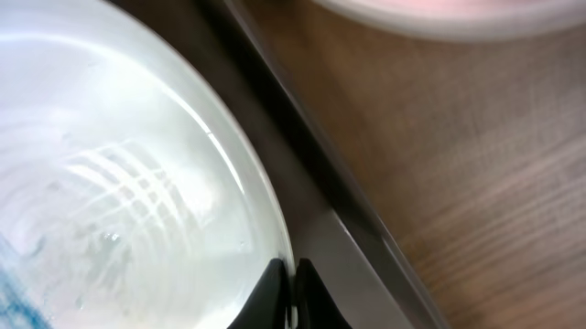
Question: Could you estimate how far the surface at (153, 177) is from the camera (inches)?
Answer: around 4.5 in

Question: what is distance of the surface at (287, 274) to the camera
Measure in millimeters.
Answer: around 87 mm

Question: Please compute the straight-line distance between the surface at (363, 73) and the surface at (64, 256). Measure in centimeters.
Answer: around 14.1 cm

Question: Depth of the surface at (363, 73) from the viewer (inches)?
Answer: around 4.0 in

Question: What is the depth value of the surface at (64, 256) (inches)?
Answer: around 4.9 in

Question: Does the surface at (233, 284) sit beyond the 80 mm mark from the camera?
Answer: yep

